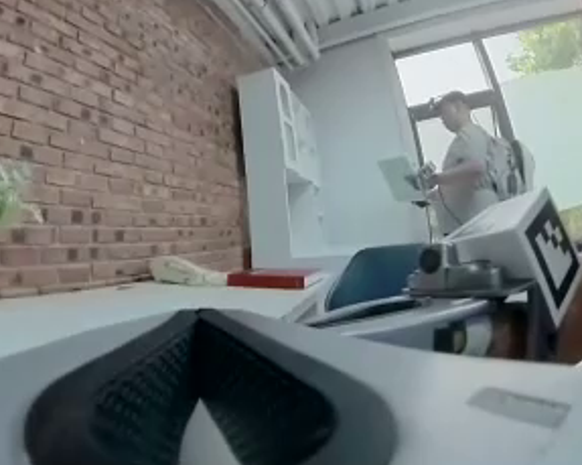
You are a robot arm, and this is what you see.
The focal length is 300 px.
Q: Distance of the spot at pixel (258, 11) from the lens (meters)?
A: 1.942 m
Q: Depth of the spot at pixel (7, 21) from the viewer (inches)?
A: 18.8 in
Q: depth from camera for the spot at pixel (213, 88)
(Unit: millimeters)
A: 1649 mm
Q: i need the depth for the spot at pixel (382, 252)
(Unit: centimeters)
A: 115.1 cm
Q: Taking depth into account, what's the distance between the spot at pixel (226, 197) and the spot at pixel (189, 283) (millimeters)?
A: 813 mm
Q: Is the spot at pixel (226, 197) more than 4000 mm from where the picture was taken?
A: no
